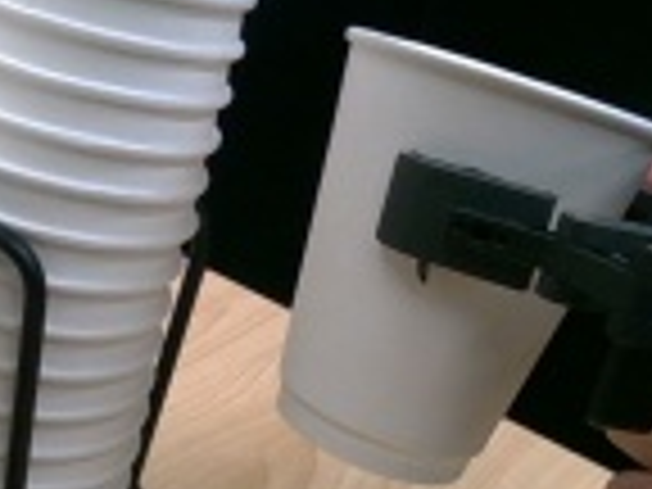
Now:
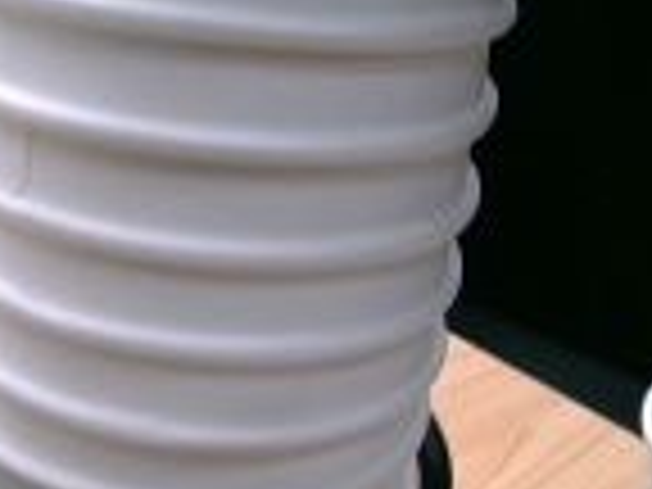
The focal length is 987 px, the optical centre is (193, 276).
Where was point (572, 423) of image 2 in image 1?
[257, 304]
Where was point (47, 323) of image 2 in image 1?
[35, 76]
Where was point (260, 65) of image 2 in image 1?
out of view
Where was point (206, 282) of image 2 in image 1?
[123, 58]
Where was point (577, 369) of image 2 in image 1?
hidden
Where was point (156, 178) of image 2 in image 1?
out of view
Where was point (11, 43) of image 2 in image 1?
out of view
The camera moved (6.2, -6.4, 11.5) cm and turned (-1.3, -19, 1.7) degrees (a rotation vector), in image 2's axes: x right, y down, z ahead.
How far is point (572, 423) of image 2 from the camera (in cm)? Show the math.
In image 1: (257, 304)
Lens distortion: small
Corrected for the turn = (257, 304) rotated by (1.3, 19, -1.7) degrees = (606, 276)
Parallax in y = 276 − 423 = -147 px
Pixels from centre = 276 − 276 = 0 px
Depth = (focal length × move down − pixels from centre × move ahead) / parallax = (987 × (-6.4) − 0 × 11.5) / (-147) = (-6316.8 − 0) / (-147) = -6316.8 / (-147) = 43.0 cm
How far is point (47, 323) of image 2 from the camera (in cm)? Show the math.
In image 1: (35, 76)
Lens distortion: small
Corrected for the turn = (35, 76) rotated by (1.3, 19, -1.7) degrees = (359, 52)
Parallax in x = 359 − 47 = 312 px
Pixels from centre = 359 − 193 = 166 px
Depth = (focal length × move right − pixels from centre × move ahead) / parallax = (987 × 6.2 − 166 × 11.5) / 312 = (6119.4 − 1909) / 312 = 4210.4 / 312 = 13.5 cm
